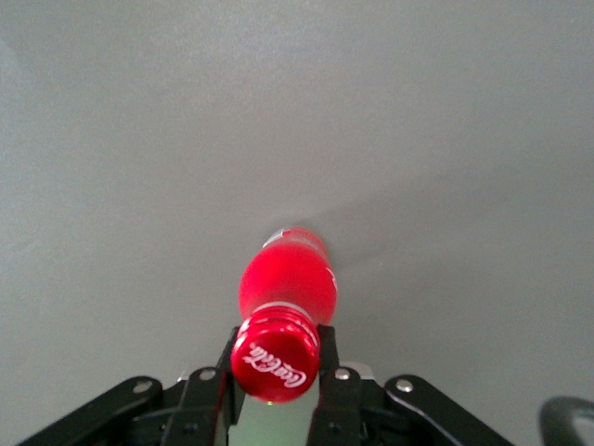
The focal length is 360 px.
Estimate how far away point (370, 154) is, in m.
0.30
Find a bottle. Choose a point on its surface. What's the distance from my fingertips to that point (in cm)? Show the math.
Where the fingertips would meet: at (278, 346), depth ≈ 15.5 cm
Bottle: at (288, 285), depth ≈ 16.3 cm
Forward = object depth − fingertip depth = 16.3 − 15.5 = 0.8 cm
Right of the fingertips ≈ 0.4 cm
Down from the fingertips ≈ -2.5 cm
Distance = √(forward² + right² + down²) = √(0.8² + 0.4² + (-2.5)²) = 2.7 cm
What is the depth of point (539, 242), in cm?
32.0
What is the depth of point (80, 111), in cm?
28.9
